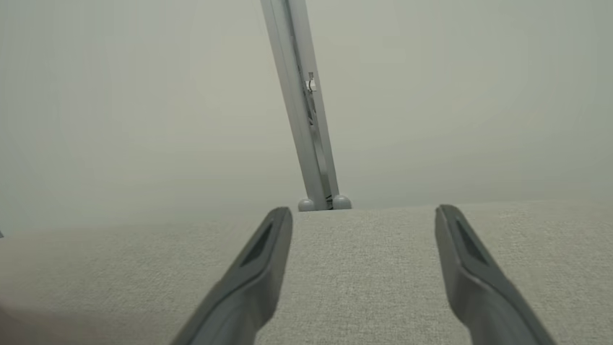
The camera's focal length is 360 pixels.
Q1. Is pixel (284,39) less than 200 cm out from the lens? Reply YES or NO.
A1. YES

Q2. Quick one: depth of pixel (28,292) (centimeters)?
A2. About 42.4 cm.

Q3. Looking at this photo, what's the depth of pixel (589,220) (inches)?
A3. The depth is 13.3 in.

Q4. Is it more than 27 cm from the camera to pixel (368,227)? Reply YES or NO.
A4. YES

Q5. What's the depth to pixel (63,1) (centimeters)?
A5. Roughly 75.7 cm.

